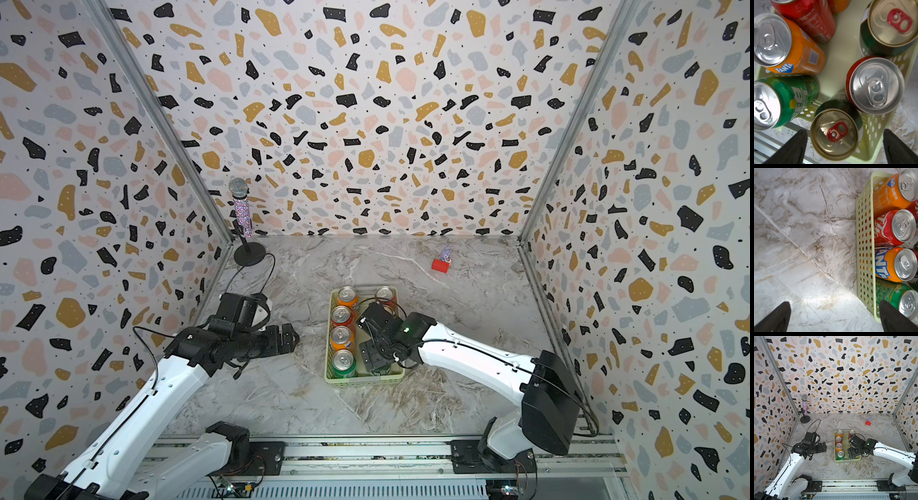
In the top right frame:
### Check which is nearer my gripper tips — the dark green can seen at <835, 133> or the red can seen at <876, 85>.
the dark green can

